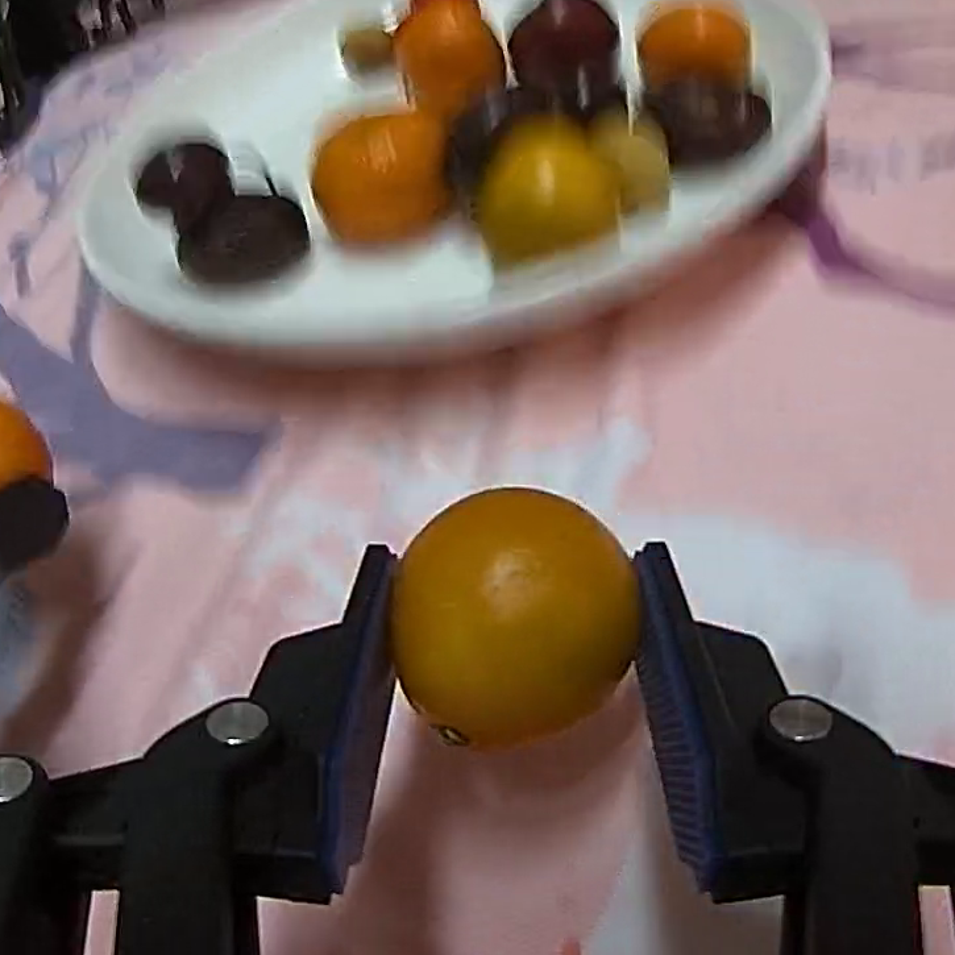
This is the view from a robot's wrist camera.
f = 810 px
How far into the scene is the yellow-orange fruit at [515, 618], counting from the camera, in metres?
Looks like 0.101 metres.

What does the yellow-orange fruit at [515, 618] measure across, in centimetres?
Just about 3.4 centimetres.

